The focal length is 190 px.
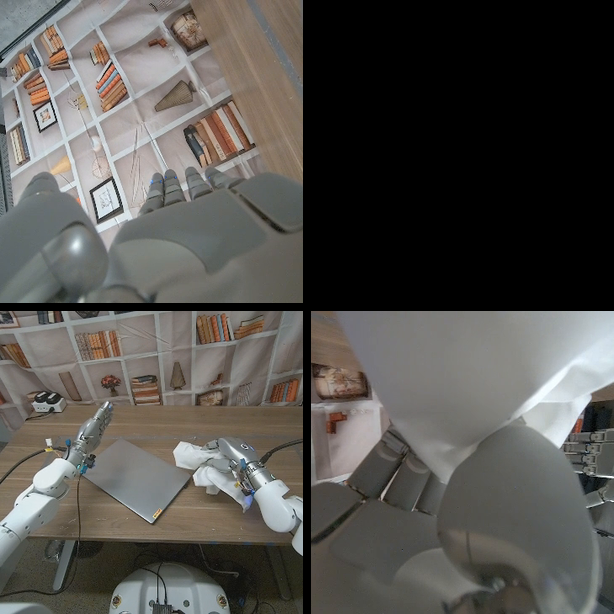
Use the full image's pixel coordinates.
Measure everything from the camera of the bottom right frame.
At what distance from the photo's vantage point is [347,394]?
20.23 inches

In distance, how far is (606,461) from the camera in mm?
382

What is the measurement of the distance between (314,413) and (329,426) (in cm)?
4.6

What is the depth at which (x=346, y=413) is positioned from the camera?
1.697 ft

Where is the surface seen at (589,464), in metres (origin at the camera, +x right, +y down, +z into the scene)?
(0.254, 0.005, 0.401)

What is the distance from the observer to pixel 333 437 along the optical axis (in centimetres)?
50.9

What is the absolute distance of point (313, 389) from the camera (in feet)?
1.559

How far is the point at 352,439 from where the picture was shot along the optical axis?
21.11 inches

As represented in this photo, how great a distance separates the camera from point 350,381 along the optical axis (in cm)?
51.4

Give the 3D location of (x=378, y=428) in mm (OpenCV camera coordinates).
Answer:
(-265, -99, 572)

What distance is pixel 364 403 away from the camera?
536mm
